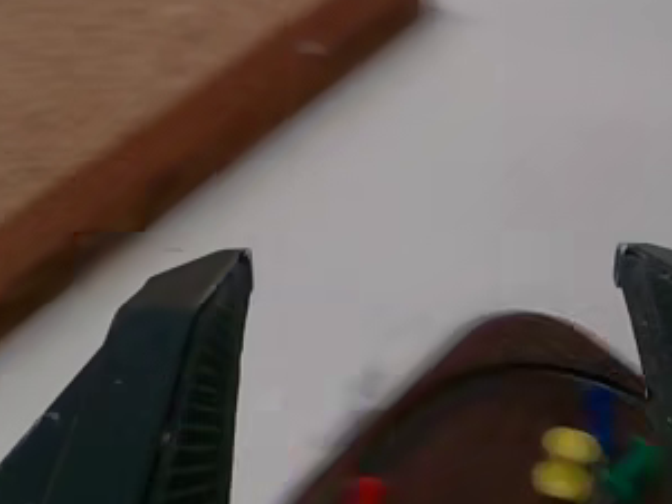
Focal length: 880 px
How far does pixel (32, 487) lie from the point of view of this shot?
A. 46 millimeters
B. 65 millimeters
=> B. 65 millimeters
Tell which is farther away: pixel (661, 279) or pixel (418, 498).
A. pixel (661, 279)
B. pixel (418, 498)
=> B. pixel (418, 498)
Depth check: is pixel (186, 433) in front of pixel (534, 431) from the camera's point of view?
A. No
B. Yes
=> B. Yes
